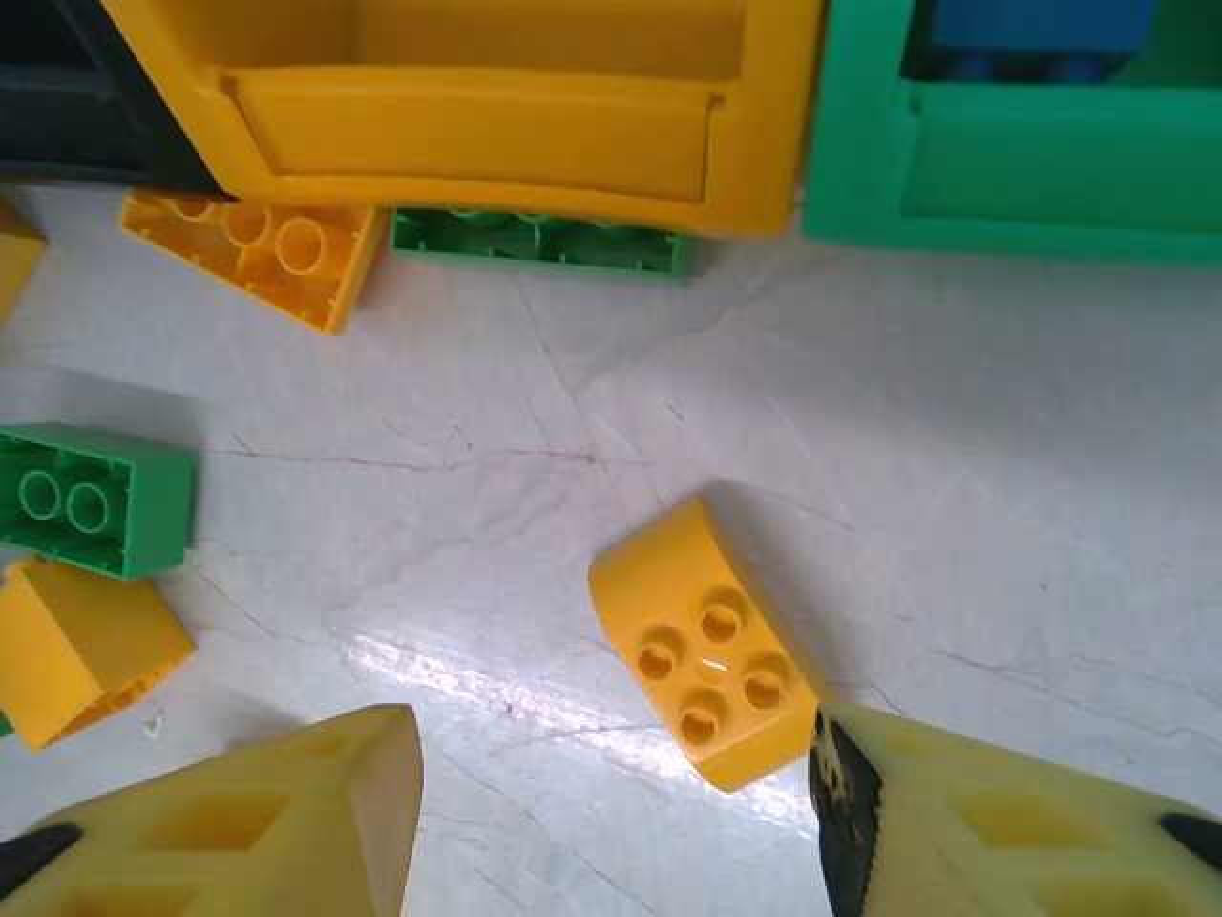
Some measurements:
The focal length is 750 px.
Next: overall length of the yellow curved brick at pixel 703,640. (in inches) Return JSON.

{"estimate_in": 2.4}

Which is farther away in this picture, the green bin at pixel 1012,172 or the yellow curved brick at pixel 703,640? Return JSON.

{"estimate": "yellow curved brick"}

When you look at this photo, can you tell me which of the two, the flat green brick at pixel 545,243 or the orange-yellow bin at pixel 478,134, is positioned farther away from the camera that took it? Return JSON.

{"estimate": "flat green brick"}

